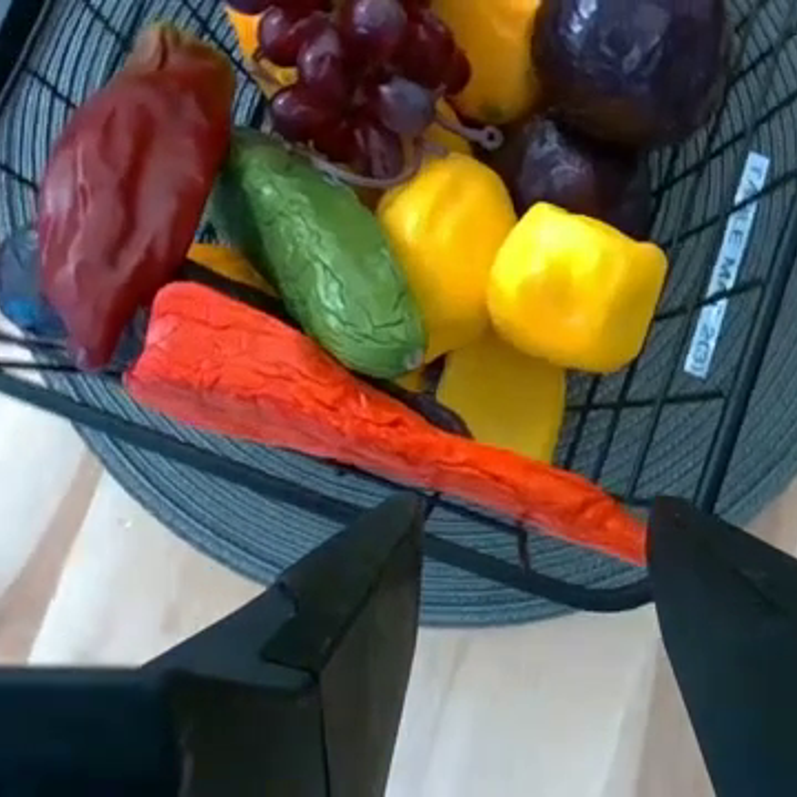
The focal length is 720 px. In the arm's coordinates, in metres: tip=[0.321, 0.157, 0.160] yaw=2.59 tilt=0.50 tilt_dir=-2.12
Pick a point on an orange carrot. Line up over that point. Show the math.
Orange carrot: pixel (235, 375)
Spot straight below the gripper: (524, 524)
Offset right in the picture ≈ -0.068 m
Offset up in the picture ≈ 0.034 m
Picture right, in the arm's axes = (cos(yaw), sin(yaw)) = (cos(2.59), sin(2.59)) = (-0.852, 0.524)
Picture up, in the arm's axes = (-sin(yaw), cos(yaw)) = (-0.524, -0.852)
Move = offset right × picture right + offset up × picture up = -0.068 × (-0.852, 0.524) + 0.034 × (-0.524, -0.852) = (0.040, -0.065) m
Target = tip + move = (0.321, 0.157) + (0.040, -0.065) = (0.361, 0.092) m
Distance to move = √(0.040² + (-0.065)²) = 0.076 m
Lined up before moving (within 0.02 m)? 0.076 ≥ 0.02, so no
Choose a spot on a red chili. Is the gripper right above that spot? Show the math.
Red chili: pixel (140, 145)
Spot straight below the gripper: (524, 524)
Offset right in the picture ≈ -0.101 m
Offset up in the picture ≈ 0.099 m
Picture right, in the arm's axes = (cos(yaw), sin(yaw)) = (cos(2.59), sin(2.59)) = (-0.852, 0.524)
Picture up, in the arm's axes = (-sin(yaw), cos(yaw)) = (-0.524, -0.852)
Move = offset right × picture right + offset up × picture up = -0.101 × (-0.852, 0.524) + 0.099 × (-0.524, -0.852) = (0.034, -0.137) m
Target = tip + move = (0.321, 0.157) + (0.034, -0.137) = (0.355, 0.020) m
Distance to move = √(0.034² + (-0.137)²) = 0.141 m
Lined up (within 0.02 m)? 0.141 ≥ 0.02, so no
